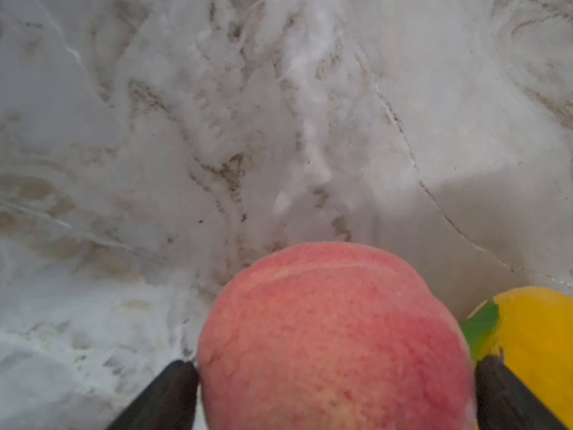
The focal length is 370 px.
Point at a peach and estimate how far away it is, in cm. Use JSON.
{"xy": [332, 356], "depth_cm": 7.3}
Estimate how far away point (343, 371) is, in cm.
7.2
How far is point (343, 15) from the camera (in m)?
0.13
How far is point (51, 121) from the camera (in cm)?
11.4
